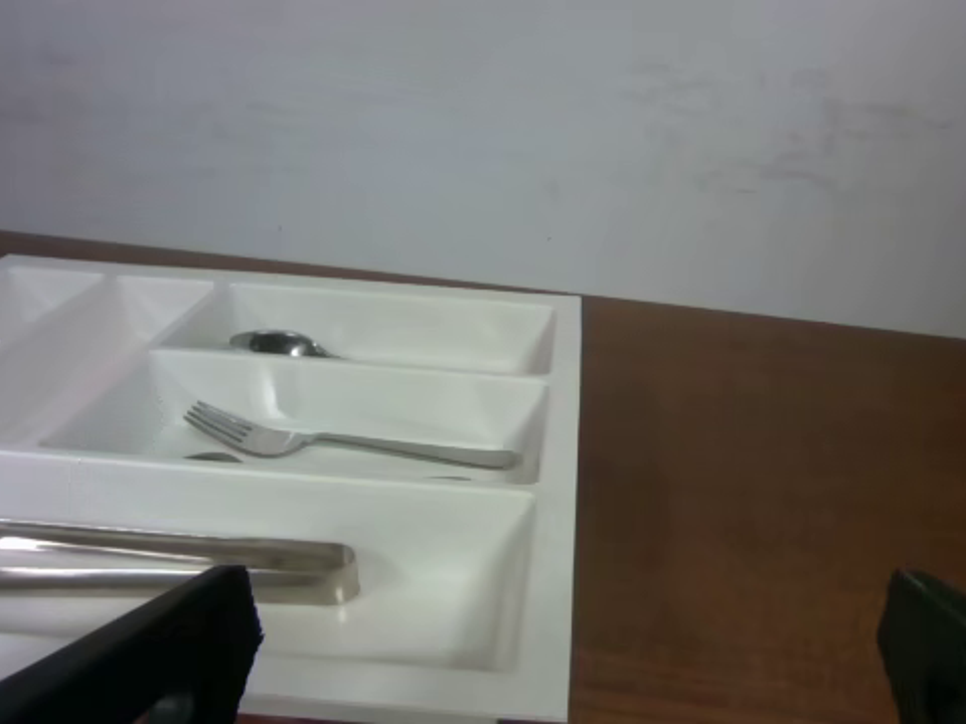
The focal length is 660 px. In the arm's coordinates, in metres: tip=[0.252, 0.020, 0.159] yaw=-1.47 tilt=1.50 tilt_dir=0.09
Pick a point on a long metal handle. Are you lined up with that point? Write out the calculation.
Long metal handle: pixel (461, 455)
Where the gripper would land if lowered vertically: below the image
Error right in the image ~ -0.049 m
Error up in the image ~ 0.251 m
Image right, in the arm's axes = (cos(yaw), sin(yaw)) = (cos(-1.47), sin(-1.47)) = (0.101, -0.995)
Image up, in the arm's axes = (-sin(yaw), cos(yaw)) = (0.995, 0.101)
Move = error right * image right + error up * image up = -0.049 * (0.101, -0.995) + 0.251 * (0.995, 0.101) = (0.245, 0.074) m
New position = tip + move = (0.252, 0.020) + (0.245, 0.074) = (0.497, 0.094) m
Distance to move = sqrt(0.245**2 + 0.074**2) = 0.256 m
Lined up (within 0.02 m)? 0.256 >= 0.02, so no
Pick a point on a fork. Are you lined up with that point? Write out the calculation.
Fork: pixel (248, 435)
Where the gripper would land if lowered vertically: below the image
Error right in the image ~ -0.178 m
Error up in the image ~ 0.254 m
Image right, in the arm's axes = (cos(yaw), sin(yaw)) = (cos(-1.47), sin(-1.47)) = (0.101, -0.995)
Image up, in the arm's axes = (-sin(yaw), cos(yaw)) = (0.995, 0.101)
Move = error right * image right + error up * image up = -0.178 * (0.101, -0.995) + 0.254 * (0.995, 0.101) = (0.235, 0.203) m
New position = tip + move = (0.252, 0.020) + (0.235, 0.203) = (0.487, 0.223) m
Distance to move = sqrt(0.235**2 + 0.203**2) = 0.311 m
Lined up (within 0.02 m)? 0.311 >= 0.02, so no
